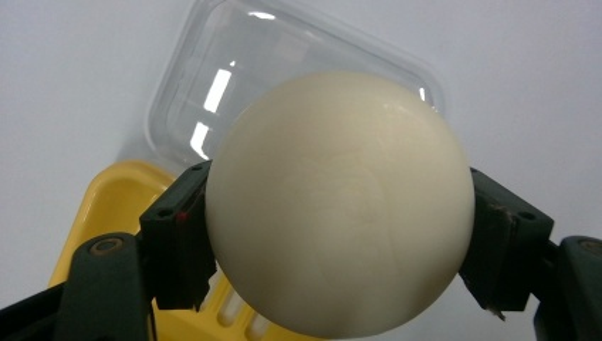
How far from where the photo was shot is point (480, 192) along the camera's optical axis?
0.256 ft

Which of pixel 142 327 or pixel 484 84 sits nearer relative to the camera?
pixel 142 327

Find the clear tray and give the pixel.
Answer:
(206, 78)

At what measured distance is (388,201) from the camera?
0.07 m

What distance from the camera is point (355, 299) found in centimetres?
7.3

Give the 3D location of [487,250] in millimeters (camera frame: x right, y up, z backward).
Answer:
(45, -19, -74)

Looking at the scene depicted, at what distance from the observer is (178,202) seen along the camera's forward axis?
0.07 meters

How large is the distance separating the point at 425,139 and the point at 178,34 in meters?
0.15

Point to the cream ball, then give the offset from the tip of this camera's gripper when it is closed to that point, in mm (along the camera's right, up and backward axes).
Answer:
[340, 203], offset (-1, 0, 45)

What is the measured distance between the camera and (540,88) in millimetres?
153

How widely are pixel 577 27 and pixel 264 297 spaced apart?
18.9 cm

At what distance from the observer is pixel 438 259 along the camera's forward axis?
73 millimetres

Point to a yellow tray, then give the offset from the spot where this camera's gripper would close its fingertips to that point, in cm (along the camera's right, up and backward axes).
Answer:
[121,195], offset (-9.8, -0.5, -3.8)

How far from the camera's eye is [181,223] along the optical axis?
0.229ft

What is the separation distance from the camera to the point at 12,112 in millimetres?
179

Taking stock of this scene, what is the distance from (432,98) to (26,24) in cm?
22.7

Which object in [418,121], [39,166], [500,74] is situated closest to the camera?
[418,121]

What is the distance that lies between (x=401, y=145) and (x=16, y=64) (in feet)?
0.73

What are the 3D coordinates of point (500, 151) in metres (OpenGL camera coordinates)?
(0.103, 0.010, -0.158)

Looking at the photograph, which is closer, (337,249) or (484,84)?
(337,249)
